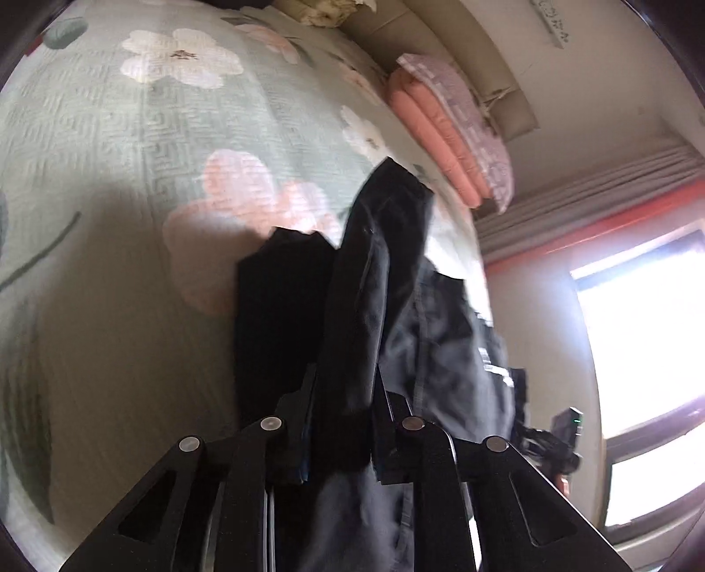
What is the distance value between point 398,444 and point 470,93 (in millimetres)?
1244

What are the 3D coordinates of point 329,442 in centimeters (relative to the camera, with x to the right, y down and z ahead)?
(-0.7, 5.1, 8.7)

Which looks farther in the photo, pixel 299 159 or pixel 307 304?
pixel 299 159

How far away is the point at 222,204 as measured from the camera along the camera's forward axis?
0.687ft

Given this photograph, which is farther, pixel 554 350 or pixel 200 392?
pixel 554 350

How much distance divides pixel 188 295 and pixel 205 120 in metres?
0.195

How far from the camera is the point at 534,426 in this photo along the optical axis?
1.008 meters

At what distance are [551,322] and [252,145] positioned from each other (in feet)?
5.080

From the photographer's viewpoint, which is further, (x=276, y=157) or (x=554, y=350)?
(x=554, y=350)

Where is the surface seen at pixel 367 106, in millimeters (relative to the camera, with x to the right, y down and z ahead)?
(52, -528, 603)

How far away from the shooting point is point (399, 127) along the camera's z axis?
755 millimetres

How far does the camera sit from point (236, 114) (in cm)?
24.7

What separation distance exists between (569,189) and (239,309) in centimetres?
196.5

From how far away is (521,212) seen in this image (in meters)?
1.435

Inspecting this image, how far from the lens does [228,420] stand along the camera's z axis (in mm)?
162

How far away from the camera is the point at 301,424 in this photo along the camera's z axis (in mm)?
78

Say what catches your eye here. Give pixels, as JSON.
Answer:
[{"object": "black garment", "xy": [375, 286]}, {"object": "window", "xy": [639, 351]}, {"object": "flowered bedspread", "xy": [109, 144]}]

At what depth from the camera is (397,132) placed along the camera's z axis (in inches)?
27.89
